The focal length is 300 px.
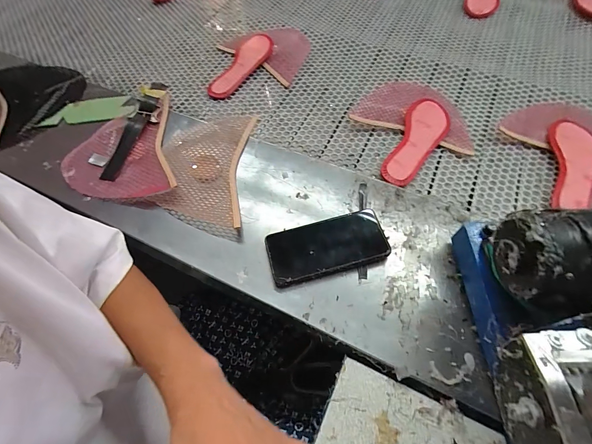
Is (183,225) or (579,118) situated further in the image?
(579,118)

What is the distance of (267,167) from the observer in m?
0.510

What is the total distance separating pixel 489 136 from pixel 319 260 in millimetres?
418

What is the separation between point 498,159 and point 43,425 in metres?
0.686

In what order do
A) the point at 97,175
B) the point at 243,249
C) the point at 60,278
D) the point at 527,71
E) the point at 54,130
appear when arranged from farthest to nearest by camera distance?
the point at 527,71 → the point at 54,130 → the point at 97,175 → the point at 243,249 → the point at 60,278

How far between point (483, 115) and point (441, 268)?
0.372 metres

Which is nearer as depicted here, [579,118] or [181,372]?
[181,372]

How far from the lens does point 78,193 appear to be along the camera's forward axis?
491mm

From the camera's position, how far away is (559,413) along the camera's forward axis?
165mm

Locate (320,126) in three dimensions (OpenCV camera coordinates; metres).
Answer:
(0.048, -0.189, 0.595)

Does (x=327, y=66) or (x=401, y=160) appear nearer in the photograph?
(x=401, y=160)

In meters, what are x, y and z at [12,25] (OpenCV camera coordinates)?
(-0.679, -0.470, 0.721)

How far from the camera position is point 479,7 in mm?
770

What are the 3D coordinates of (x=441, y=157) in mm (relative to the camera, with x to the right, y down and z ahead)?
(263, -116, 543)

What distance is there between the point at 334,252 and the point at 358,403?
18.2 cm

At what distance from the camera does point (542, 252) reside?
0.858 ft

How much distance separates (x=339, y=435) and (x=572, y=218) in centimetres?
31.6

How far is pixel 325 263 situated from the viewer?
1.358 ft

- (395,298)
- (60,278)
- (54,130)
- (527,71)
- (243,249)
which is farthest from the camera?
(527,71)

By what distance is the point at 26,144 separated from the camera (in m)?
0.552

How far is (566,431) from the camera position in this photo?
0.161 meters

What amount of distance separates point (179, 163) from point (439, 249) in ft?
1.432

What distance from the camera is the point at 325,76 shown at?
664 mm
